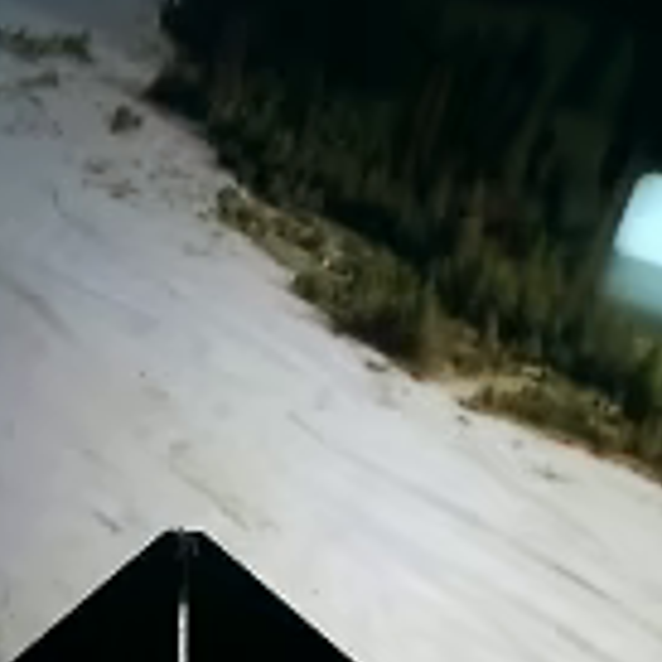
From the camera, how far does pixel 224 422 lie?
0.420 meters

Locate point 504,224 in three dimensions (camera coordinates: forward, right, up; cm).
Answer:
(42.9, 6.4, 3.9)

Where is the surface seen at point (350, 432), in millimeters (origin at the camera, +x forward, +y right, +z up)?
(414, 7, -38)

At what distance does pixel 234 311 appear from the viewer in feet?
1.425

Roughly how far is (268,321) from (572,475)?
125 mm

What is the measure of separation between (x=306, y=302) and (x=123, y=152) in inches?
4.07

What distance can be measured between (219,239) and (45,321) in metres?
0.077

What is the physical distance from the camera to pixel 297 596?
0.397m

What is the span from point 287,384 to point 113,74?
0.520ft

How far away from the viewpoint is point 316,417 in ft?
1.370

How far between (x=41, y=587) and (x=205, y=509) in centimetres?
7.0

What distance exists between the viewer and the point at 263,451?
1.362 feet

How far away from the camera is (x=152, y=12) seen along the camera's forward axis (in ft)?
1.591

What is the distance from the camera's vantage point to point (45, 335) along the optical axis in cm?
43.5

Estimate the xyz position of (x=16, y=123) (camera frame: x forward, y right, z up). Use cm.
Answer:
(46.5, -13.3, 8.8)

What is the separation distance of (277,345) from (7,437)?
11.2 cm

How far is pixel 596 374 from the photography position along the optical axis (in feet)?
1.334

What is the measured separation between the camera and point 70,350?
433 mm
